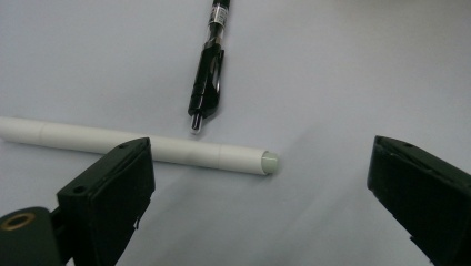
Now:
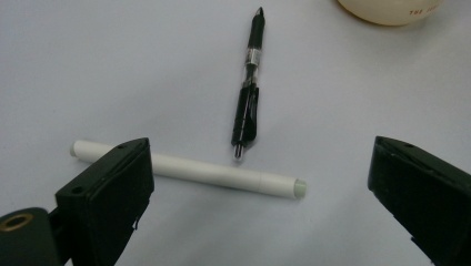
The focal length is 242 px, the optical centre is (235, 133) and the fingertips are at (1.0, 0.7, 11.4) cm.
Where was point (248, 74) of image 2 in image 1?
[211, 34]
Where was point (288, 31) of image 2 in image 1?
out of view
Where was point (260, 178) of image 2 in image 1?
[219, 153]
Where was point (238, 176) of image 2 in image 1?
[194, 152]
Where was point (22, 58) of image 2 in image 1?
out of view
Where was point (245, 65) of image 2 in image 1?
[209, 24]
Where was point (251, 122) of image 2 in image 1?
[213, 89]
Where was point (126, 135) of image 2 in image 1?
[66, 111]
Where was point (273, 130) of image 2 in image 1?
[241, 97]
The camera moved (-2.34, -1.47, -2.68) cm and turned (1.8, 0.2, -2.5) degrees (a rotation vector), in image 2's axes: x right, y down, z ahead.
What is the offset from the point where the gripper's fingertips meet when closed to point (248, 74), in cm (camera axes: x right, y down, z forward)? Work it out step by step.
In image 1: (211, 34)
Lens distortion: small
With the camera's turn undone = (211, 34) rotated by (-1.8, -0.2, 2.5) degrees = (215, 42)
Parallax in x = 215 - 248 = -33 px
Pixels from centre = 215 - 235 = -20 px
Depth = (focal length * move right - pixels from centre * move ahead) / parallax = (242 * (-2.34) - (-20) * (-2.68)) / (-33) = (-566.28 - 53.6) / (-33) = -619.88 / (-33) = 18.8 cm
Right of the camera = (x - centre x) * depth / focal length = (248 - 235) * 18.8 / 242 = 1.0 cm
Down from the camera = (y - centre y) * depth / focal length = (74 - 133) * 18.8 / 242 = -4.6 cm
Offset = (right, down, depth) - fingertips = (1.0, -4.6, 18.8) - (1.0, 0.7, 11.4) = (0.0, -5.3, 7.4) cm
Would closing now pinch that exact spot? no
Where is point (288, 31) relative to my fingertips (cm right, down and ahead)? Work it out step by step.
In image 1: out of view, so can't triangulate
Depth ≈ 21.8 cm
Right of the camera = (x - centre x) * depth / focal length = (288 - 235) * 21.8 / 242 = 4.8 cm
Down from the camera = (y - centre y) * depth / focal length = (31 - 133) * 21.8 / 242 = -9.2 cm
Offset = (right, down, depth) - fingertips = (4.8, -9.2, 21.8) - (1.0, 0.7, 11.4) = (3.8, -9.9, 10.4) cm
Would closing now pinch that exact spot? no
